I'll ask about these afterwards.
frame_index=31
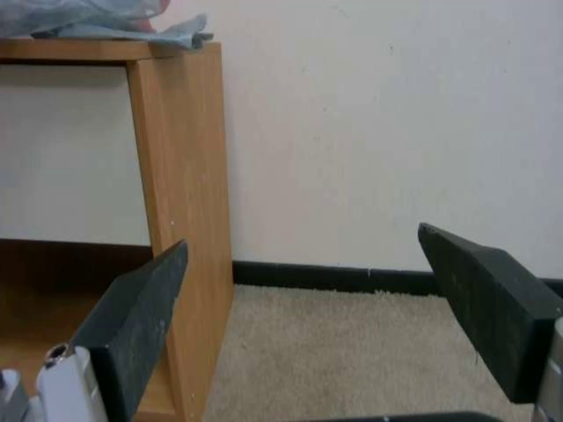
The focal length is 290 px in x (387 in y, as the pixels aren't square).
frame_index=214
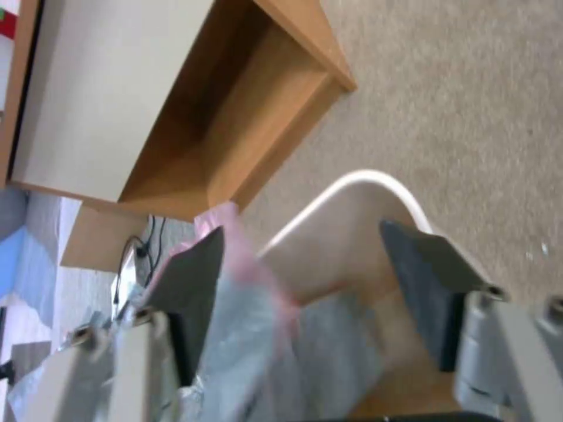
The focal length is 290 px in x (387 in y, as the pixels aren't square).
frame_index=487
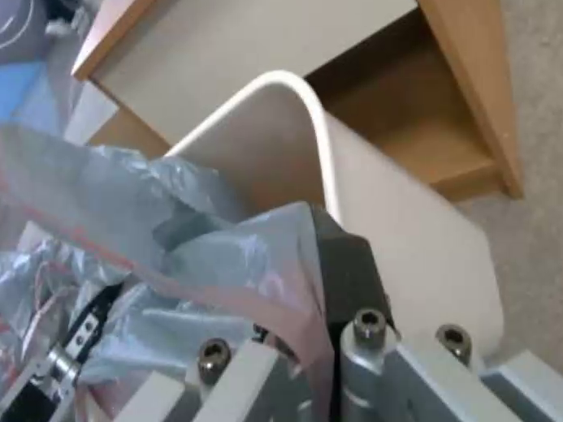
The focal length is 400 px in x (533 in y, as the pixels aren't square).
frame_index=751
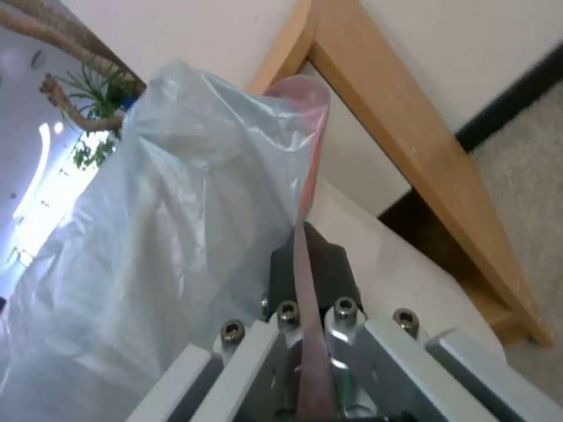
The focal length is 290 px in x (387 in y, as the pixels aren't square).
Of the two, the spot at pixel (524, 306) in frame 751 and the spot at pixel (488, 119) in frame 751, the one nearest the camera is the spot at pixel (524, 306) in frame 751.
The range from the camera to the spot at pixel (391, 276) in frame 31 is 30.7 in.
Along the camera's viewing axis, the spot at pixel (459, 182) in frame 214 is 15.5 in out.
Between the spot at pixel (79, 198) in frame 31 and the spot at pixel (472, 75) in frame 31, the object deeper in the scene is the spot at pixel (472, 75) in frame 31.
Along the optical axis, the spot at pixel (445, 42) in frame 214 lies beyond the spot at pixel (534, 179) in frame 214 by 3.5 in.
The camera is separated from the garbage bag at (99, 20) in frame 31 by 11.5 in.
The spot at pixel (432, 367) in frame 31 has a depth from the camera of 24.4 in.
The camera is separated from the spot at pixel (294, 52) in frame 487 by 16.9 in.
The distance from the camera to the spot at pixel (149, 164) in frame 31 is 12.0 in.
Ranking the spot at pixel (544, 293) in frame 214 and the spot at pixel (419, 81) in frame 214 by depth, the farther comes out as the spot at pixel (419, 81) in frame 214.
